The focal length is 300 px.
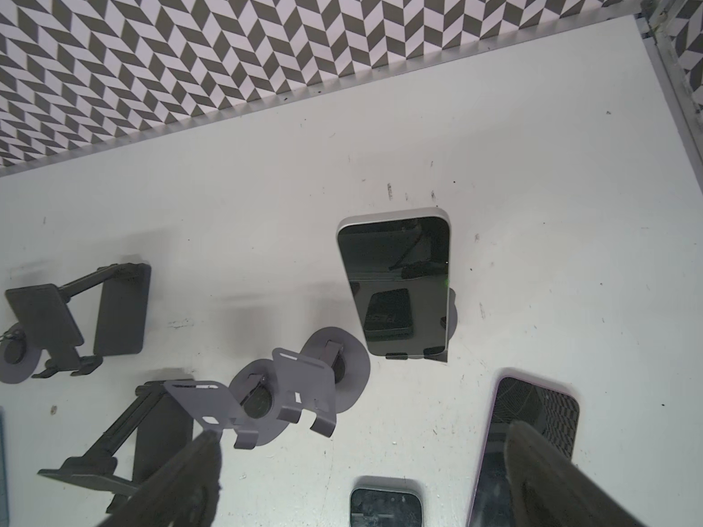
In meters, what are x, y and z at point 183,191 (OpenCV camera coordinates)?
(-0.246, -0.098, 0.449)

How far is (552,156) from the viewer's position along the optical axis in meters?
0.347

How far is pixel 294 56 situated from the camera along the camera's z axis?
412mm

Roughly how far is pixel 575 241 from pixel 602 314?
0.073m

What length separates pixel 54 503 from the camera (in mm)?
357

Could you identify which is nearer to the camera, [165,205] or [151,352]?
[151,352]

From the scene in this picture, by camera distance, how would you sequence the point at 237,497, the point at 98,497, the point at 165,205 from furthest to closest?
the point at 165,205 → the point at 98,497 → the point at 237,497

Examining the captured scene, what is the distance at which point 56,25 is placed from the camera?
35.7 cm

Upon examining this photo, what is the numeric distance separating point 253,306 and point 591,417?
0.364 metres

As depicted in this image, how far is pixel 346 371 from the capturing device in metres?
0.328

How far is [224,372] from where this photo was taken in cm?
35.7

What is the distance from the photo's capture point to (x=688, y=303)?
0.280 meters

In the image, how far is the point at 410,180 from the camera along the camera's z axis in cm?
37.6

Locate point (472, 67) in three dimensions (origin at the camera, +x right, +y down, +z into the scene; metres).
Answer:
(0.157, -0.238, 0.403)

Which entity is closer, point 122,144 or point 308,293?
point 308,293

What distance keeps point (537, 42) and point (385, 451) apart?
49.5 cm

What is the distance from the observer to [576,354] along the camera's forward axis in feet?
0.942

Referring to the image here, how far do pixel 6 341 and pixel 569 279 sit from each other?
740mm

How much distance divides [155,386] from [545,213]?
0.481m

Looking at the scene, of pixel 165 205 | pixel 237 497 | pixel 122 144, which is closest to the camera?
pixel 237 497

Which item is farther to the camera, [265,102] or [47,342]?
[265,102]

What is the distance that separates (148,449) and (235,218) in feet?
0.930

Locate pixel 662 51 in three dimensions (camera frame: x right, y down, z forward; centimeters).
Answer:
(38.2, -24.7, 38.4)
